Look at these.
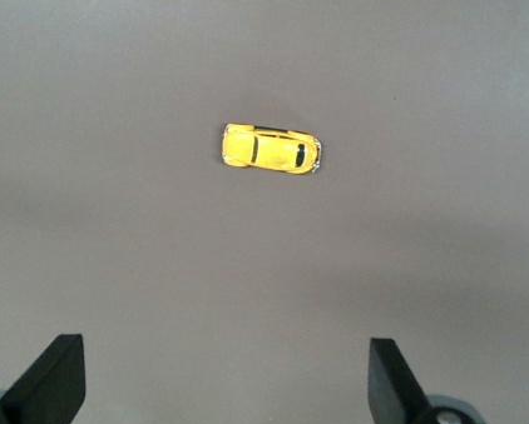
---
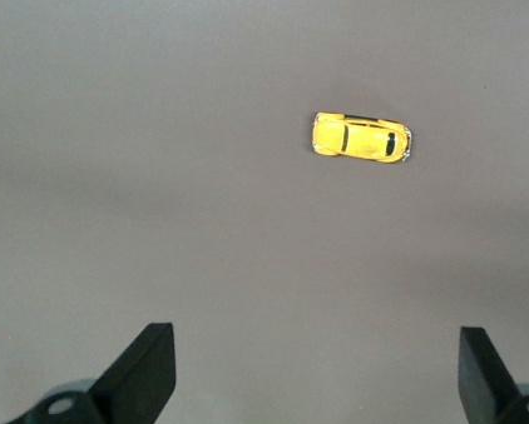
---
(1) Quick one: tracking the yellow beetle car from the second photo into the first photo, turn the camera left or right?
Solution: Left
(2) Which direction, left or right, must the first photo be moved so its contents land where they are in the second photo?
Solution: Right
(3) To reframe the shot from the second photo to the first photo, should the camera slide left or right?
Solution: Right
